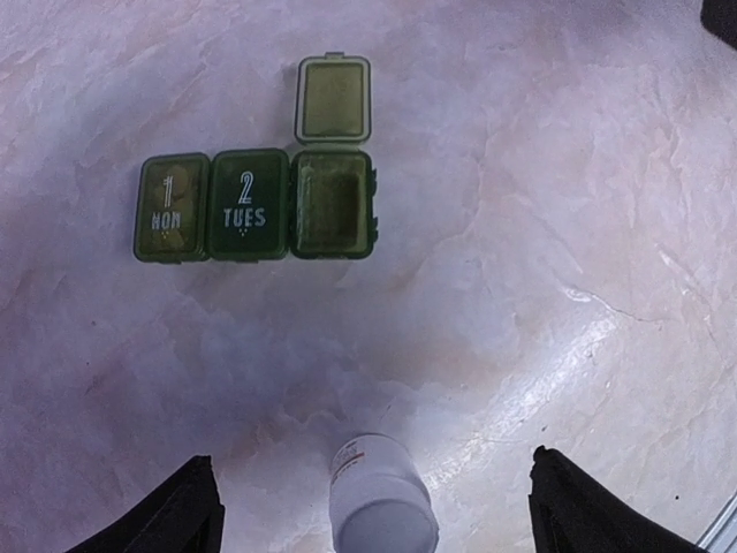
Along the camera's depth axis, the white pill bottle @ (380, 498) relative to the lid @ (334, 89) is closer.
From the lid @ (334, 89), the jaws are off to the right as seen in the photo.
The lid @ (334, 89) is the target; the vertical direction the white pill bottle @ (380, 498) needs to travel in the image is up.
